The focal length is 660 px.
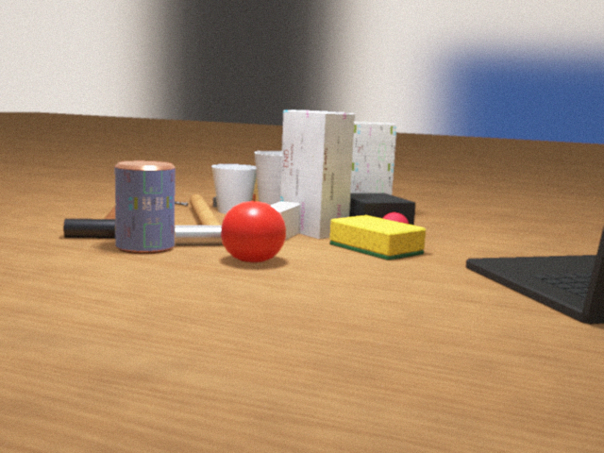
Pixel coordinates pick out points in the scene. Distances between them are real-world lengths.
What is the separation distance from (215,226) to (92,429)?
1.699ft

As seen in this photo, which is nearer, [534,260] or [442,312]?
[442,312]

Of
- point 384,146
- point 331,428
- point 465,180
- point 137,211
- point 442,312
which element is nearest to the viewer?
point 331,428

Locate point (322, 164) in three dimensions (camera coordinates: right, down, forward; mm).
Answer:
(29, -88, 946)

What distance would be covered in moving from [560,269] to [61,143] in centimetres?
221.5

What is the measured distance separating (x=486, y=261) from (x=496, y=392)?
1.207 ft

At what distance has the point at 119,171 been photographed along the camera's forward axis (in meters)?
0.81

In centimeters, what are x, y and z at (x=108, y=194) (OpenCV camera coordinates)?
(-38.3, -6.2, 130.9)

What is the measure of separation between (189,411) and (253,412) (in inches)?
1.58

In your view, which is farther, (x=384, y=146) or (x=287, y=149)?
(x=384, y=146)

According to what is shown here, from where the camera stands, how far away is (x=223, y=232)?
2.588 feet

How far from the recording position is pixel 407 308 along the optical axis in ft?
2.14

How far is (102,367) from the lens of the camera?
0.48 meters

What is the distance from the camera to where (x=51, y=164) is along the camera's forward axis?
1817 mm

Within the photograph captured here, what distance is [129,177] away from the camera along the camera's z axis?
2.644 feet

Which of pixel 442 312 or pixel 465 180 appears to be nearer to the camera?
pixel 442 312

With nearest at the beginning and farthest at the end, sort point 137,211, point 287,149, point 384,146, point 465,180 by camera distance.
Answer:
point 137,211 < point 287,149 < point 384,146 < point 465,180

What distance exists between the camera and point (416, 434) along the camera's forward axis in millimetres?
399

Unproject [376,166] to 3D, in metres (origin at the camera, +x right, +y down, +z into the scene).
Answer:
(0.125, -0.101, 1.115)

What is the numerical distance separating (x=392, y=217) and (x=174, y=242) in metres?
0.31

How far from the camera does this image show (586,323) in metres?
0.62

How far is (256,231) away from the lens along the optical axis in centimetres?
76.9

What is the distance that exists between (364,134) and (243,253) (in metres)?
0.41
